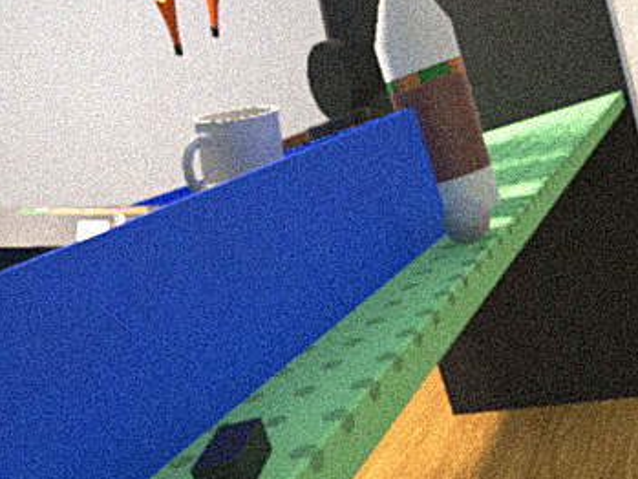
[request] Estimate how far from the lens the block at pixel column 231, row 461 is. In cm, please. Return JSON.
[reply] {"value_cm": 30.8}
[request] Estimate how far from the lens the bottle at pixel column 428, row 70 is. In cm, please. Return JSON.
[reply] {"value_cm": 75.7}
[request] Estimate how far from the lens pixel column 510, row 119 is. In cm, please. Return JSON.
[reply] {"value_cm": 165.4}
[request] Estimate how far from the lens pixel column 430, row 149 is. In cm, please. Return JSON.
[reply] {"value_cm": 77.3}
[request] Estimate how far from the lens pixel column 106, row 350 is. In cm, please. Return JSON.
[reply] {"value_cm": 36.0}
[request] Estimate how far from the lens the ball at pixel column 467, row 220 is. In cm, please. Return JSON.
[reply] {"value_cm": 63.1}
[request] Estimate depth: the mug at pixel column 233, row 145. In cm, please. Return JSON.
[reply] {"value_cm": 68.7}
